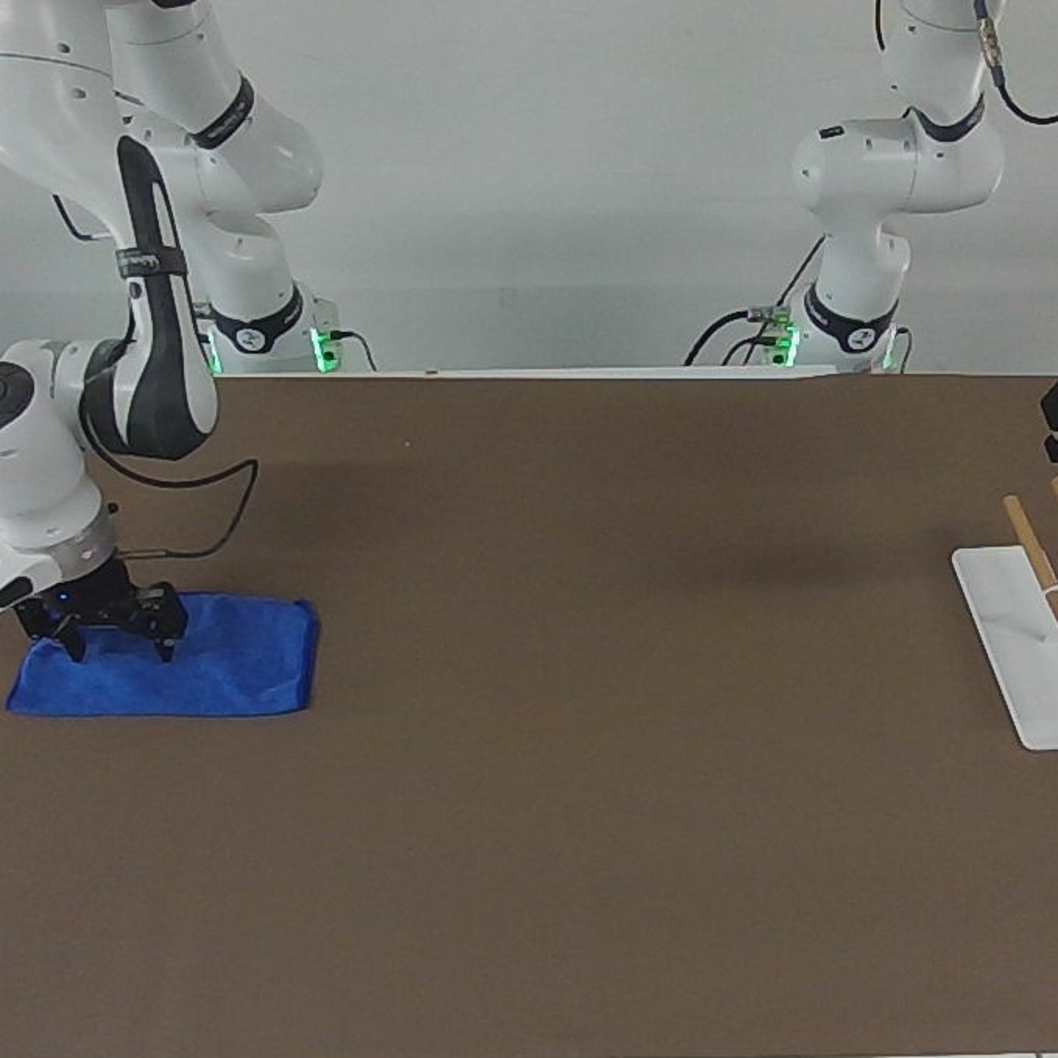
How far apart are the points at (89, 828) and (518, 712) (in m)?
0.41
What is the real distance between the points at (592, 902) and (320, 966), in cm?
24.2
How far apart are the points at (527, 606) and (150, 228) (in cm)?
51.1
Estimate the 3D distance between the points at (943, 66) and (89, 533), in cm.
96.4
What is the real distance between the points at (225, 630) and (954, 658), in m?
0.76
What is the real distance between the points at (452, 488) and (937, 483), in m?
0.58
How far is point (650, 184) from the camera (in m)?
1.73
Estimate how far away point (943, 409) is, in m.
1.22
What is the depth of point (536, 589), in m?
1.05
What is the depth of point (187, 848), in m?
0.88
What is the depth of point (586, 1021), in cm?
79.9
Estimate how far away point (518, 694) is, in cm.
97.5
